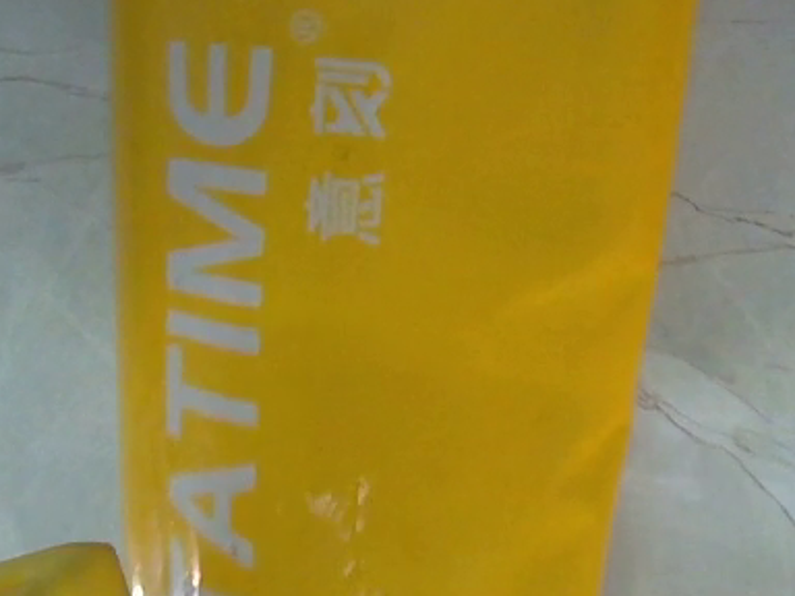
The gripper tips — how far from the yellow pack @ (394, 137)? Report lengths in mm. About 54 mm.
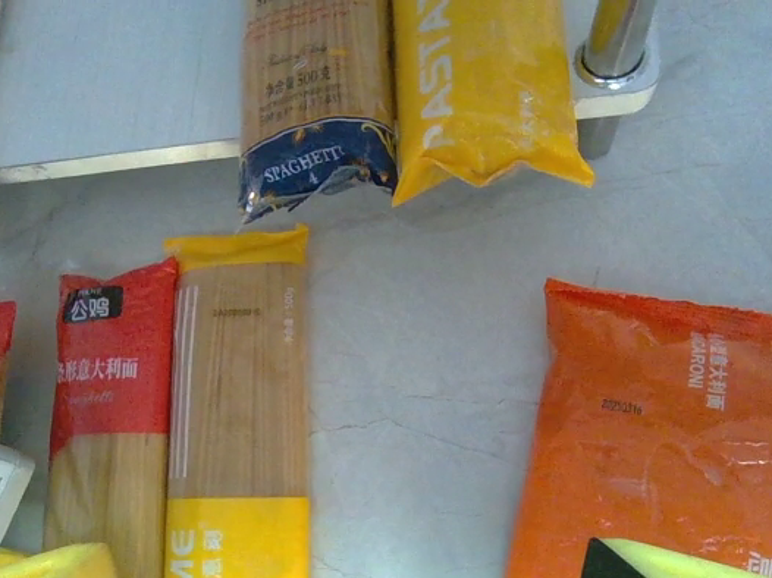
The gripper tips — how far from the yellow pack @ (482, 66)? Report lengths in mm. About 215 mm.
